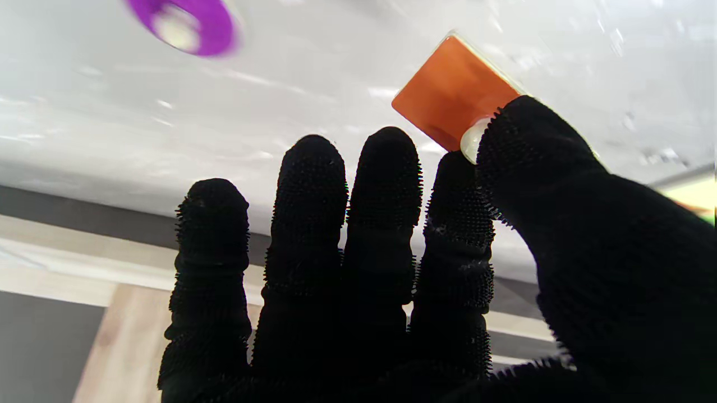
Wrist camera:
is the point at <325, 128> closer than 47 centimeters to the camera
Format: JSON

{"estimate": true}

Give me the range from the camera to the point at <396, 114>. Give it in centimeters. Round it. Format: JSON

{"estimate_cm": 17}

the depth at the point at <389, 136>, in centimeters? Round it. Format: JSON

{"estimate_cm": 9}

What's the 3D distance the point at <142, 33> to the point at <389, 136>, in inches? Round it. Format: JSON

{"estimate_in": 5}

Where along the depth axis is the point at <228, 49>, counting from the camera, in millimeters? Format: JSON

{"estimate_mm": 135}

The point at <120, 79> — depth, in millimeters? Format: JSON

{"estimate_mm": 166}

